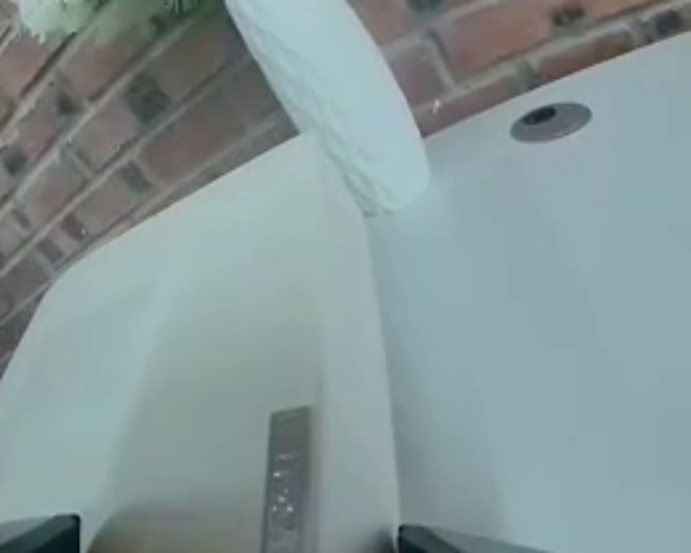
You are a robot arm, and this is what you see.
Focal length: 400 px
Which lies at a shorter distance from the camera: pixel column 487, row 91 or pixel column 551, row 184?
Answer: Pixel column 551, row 184 is in front.
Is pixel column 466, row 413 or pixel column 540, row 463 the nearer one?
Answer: It's pixel column 540, row 463.
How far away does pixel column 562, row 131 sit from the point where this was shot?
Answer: Pixel column 562, row 131 sits about 10.8 in away.
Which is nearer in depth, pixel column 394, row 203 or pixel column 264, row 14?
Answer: It looks like pixel column 264, row 14 is nearer.
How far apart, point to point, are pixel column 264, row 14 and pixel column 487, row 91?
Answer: Straight line: 8.7 in.
